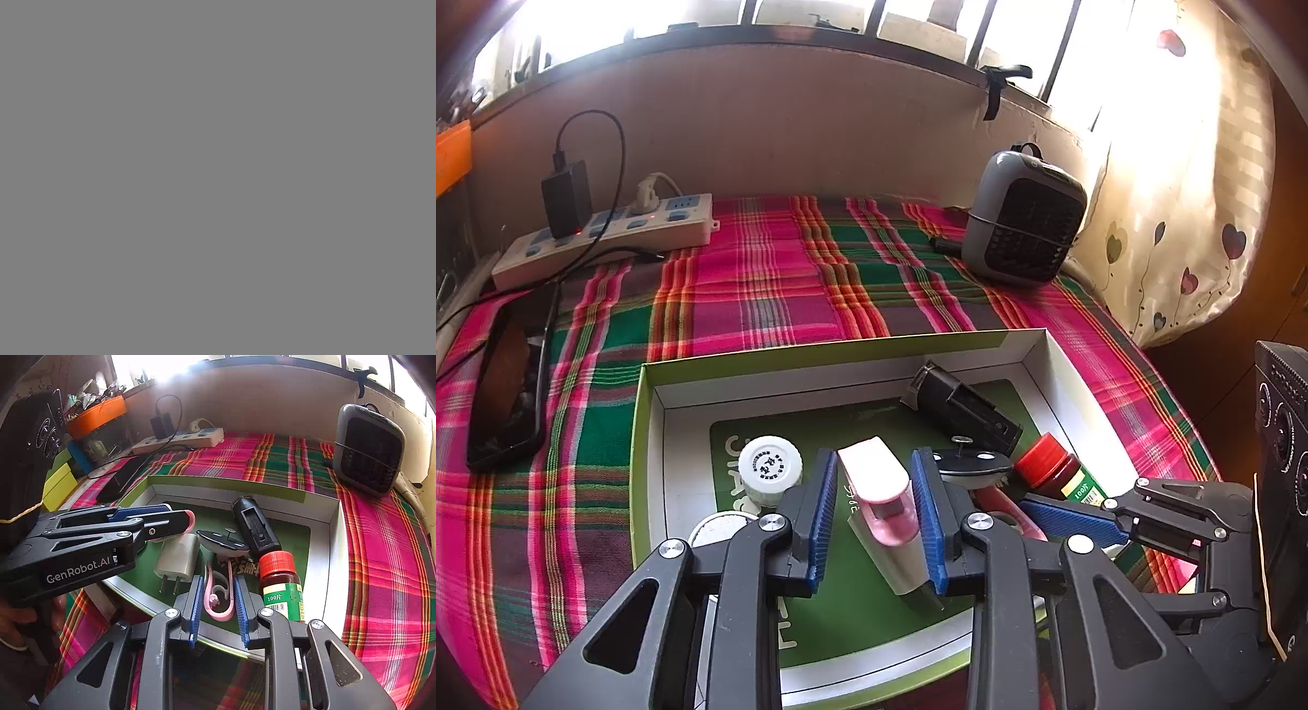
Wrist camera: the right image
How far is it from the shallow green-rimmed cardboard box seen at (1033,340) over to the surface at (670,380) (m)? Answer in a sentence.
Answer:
A string stretched from the shallow green-rimmed cardboard box seen at (1033,340) to the surface at (670,380) would measure 0.224 m.
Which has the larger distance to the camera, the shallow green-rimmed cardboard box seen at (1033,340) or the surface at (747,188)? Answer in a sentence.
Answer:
Looking at the shallow green-rimmed cardboard box seen at (1033,340) and the surface at (747,188), the one further back is the surface at (747,188).
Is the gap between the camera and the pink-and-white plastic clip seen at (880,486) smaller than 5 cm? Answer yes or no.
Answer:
No
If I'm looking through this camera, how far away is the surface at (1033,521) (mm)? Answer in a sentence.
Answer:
Looking through the camera, the surface at (1033,521) is about 137 mm away.
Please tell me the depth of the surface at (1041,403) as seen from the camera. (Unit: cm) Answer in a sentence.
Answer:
The range from the camera to the surface at (1041,403) is 21.2 cm.
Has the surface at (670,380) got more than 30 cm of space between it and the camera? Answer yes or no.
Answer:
No
